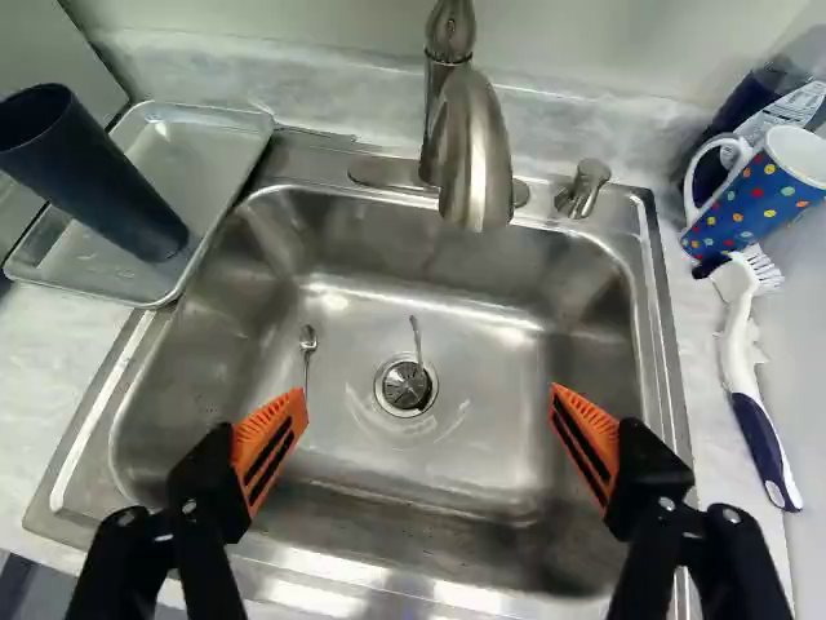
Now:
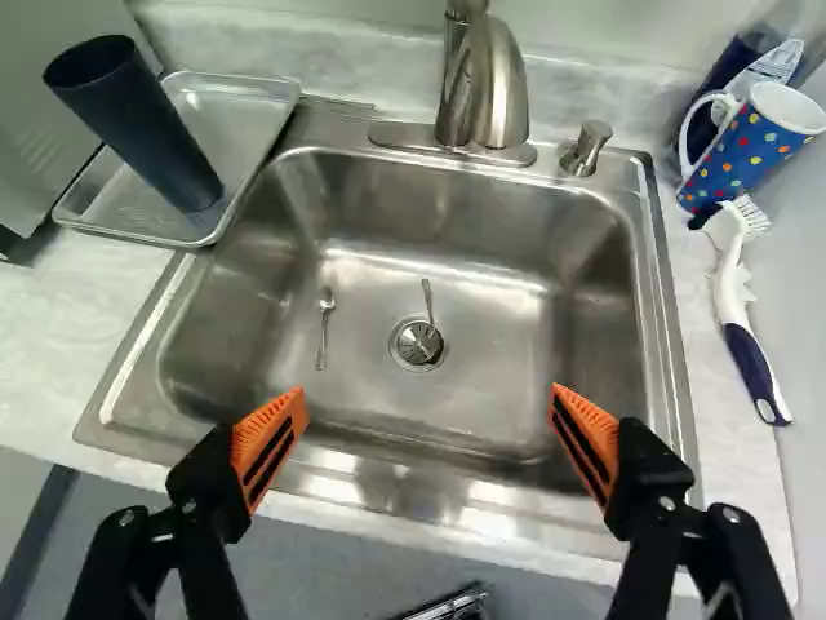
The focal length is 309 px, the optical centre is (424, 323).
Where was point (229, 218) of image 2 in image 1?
[192, 270]
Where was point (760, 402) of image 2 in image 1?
[770, 484]
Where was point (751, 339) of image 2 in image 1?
[761, 411]
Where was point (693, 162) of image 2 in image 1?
[699, 205]
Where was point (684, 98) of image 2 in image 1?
[690, 135]
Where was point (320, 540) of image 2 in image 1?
hidden
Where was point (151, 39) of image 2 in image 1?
[112, 67]
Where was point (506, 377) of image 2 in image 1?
[498, 424]
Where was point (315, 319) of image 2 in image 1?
[296, 360]
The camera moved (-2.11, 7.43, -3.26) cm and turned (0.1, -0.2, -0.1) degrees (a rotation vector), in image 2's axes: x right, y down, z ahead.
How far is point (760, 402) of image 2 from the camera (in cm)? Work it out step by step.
In image 1: (770, 484)
Lens distortion: too large to triangulate
Estimated depth ≈ 32.6 cm
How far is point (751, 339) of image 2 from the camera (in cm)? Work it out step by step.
In image 1: (761, 411)
Lens distortion: too large to triangulate
Estimated depth ≈ 34.1 cm
